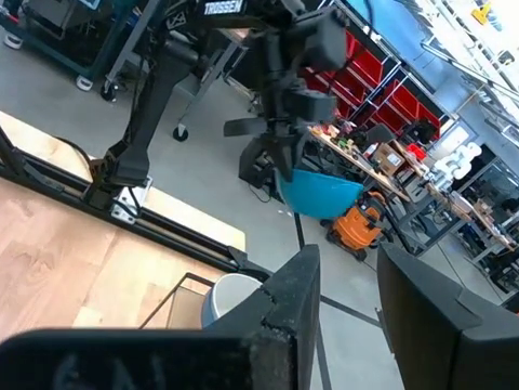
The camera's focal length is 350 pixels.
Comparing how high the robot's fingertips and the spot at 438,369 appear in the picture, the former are higher.
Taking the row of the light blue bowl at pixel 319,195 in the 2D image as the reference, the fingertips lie below it.
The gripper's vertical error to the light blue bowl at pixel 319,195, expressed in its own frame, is 0.130 m down.
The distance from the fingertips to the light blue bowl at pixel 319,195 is 0.430 m.
